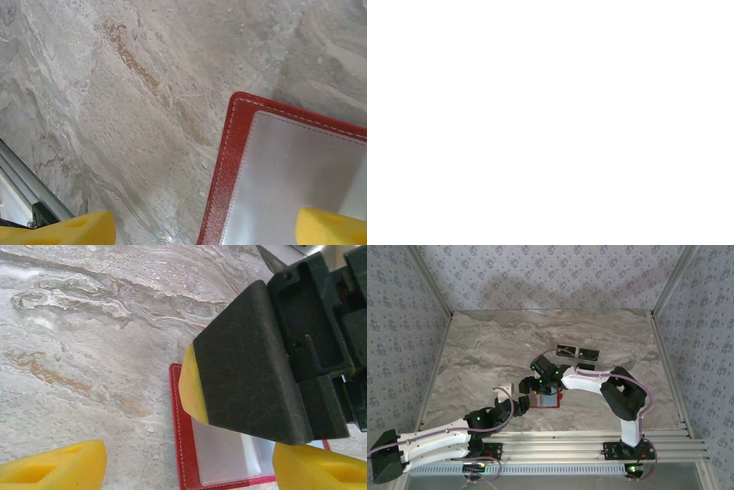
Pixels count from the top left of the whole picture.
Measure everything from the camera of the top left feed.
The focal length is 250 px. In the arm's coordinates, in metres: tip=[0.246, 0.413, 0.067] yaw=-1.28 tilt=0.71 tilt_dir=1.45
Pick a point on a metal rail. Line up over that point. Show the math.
Metal rail: pixel (25, 178)
Where the gripper would land: (251, 188)
Offset right in the picture ≈ -0.385 m
Offset up in the picture ≈ -0.084 m (measured in the arm's xy plane; from this camera angle, the point appears above the landing spot)
Picture right, in the arm's axes = (cos(yaw), sin(yaw)) = (cos(-1.28), sin(-1.28)) = (0.287, -0.958)
Picture up, in the arm's axes = (-sin(yaw), cos(yaw)) = (0.958, 0.287)
Move = offset right × picture right + offset up × picture up = -0.385 × (0.287, -0.958) + (-0.084) × (0.958, 0.287) = (-0.191, 0.345) m
New position = tip + move = (0.246, 0.413) + (-0.191, 0.345) = (0.055, 0.758) m
Length of the move = √((-0.191)² + 0.345²) = 0.394 m
Lined up before moving (within 0.02 m)? 0.394 ≥ 0.02, so no
